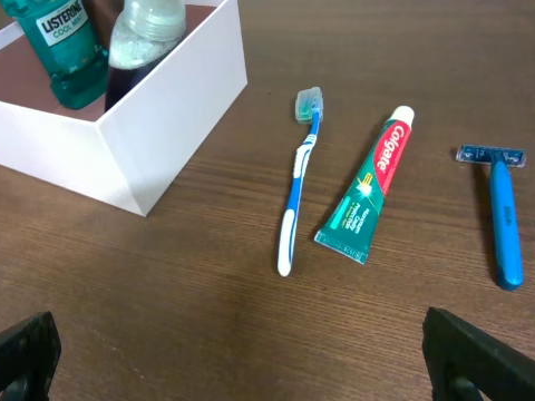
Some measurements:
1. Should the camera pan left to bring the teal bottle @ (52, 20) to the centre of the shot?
Yes.
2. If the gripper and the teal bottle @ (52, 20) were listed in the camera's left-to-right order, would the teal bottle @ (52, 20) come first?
Yes.
